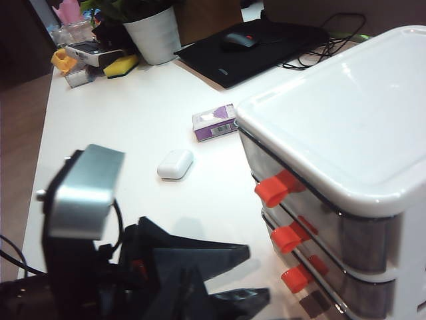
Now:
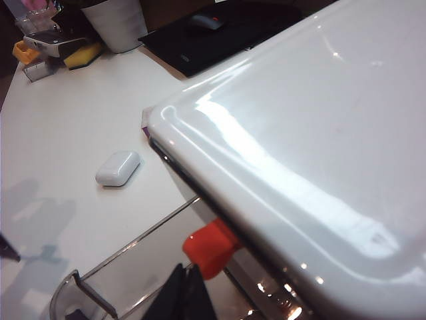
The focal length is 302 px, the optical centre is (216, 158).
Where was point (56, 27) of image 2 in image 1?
[94, 39]
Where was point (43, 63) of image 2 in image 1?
[84, 71]
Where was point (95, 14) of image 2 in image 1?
[136, 29]
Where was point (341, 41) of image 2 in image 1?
[400, 64]
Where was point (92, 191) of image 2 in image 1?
[154, 183]
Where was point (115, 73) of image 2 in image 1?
[154, 83]
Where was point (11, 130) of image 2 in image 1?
[61, 130]
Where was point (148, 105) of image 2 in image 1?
[192, 111]
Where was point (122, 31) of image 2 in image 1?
[159, 45]
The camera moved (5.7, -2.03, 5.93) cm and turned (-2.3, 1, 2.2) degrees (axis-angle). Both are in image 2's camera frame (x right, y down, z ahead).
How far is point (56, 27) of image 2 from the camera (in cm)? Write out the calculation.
In image 1: (94, 39)
Lens distortion: small
With the camera's turn undone = (94, 39) rotated by (2.3, -1, -2.2) degrees = (81, 29)
Parallax in x = 81 - 56 = 25 px
Pixels from centre = 81 - 216 = -135 px
Depth = (focal length × move right - pixels from centre × move ahead) / parallax = (302 × 5.7 - (-135) × 5.93) / 25 = (1721.4 - (-800.55)) / 25 = 2521.95 / 25 = 100.9 cm
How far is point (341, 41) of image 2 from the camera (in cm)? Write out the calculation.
In image 1: (400, 64)
Lens distortion: small
With the camera's turn undone = (400, 64) rotated by (2.3, -1, -2.2) degrees = (391, 45)
Parallax in x = 391 - 341 = 50 px
Pixels from centre = 391 - 216 = 175 px
Depth = (focal length × move right - pixels from centre × move ahead) / parallax = (302 × 5.7 - 175 × 5.93) / 50 = (1721.4 - 1037.75) / 50 = 683.65 / 50 = 13.7 cm
